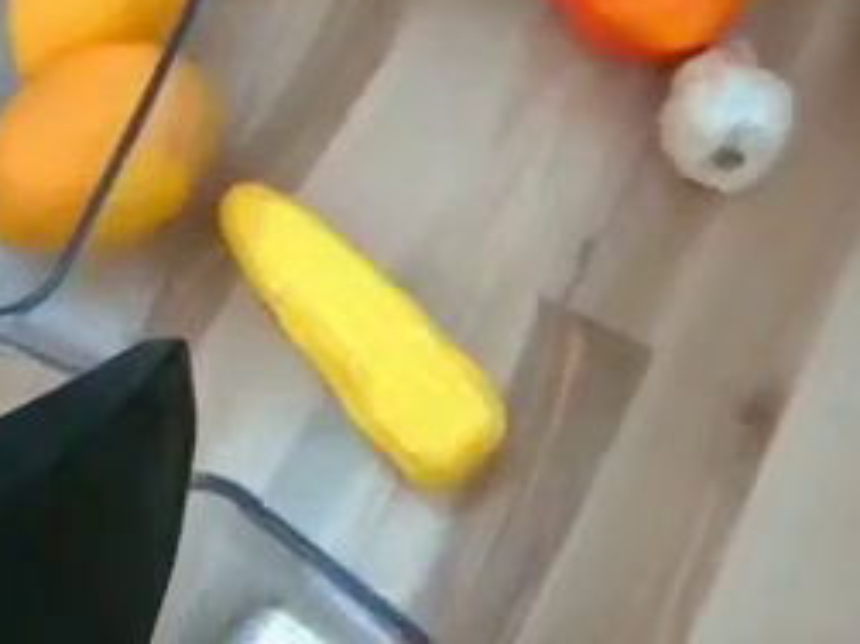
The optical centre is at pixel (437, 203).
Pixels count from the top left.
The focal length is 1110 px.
### Assuming the axes x right, y up, z backward, what is the location of the yellow corn cob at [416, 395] in inches relative to the camera?
(-0.3, -2.2, -12.5)

